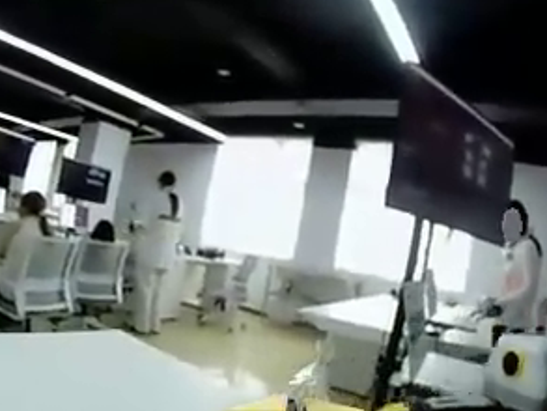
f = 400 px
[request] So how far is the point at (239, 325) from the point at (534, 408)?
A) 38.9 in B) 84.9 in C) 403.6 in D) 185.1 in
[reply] D)
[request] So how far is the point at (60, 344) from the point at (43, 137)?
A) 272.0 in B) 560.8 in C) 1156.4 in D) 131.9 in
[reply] A)
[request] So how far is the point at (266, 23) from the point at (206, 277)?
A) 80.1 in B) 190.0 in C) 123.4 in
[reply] C)
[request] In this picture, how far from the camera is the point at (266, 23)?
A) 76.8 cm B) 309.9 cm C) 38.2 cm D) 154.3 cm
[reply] B)
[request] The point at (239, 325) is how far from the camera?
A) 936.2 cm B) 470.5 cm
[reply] B)
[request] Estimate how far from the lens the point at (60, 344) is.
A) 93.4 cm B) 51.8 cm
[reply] A)
